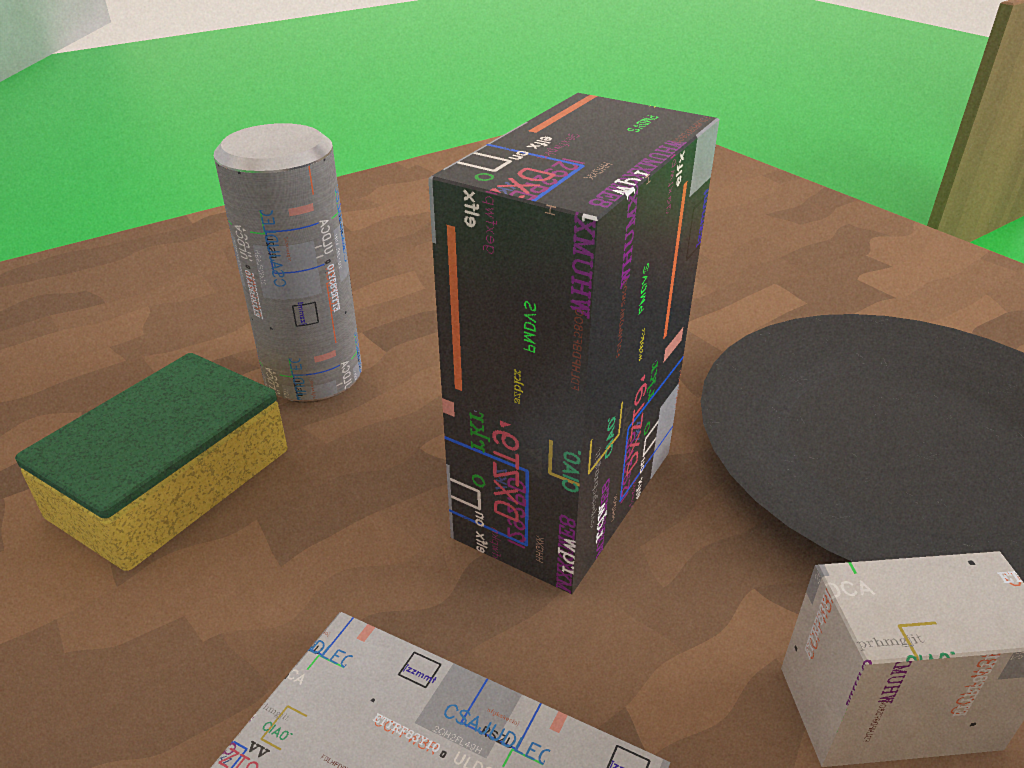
Input: How far off is the box at (909,658) from the can at (291,257) (centimeters)?
Output: Around 29.5 centimeters
Input: How far off is the plate at (876,434) from the sponge at (154,457) (centimeters)?
Output: Around 33.8 centimeters
Input: How far off is pixel (558,597) from pixel (626,321) (centimeters)?
Output: Around 12.0 centimeters
Input: How far off is pixel (206,651) from pixel (1019,561) (centimeters)?
Output: Around 32.4 centimeters
Input: How far off is pixel (903,579) from pixel (1017,217) (centimeters)?
Output: Around 261.2 centimeters
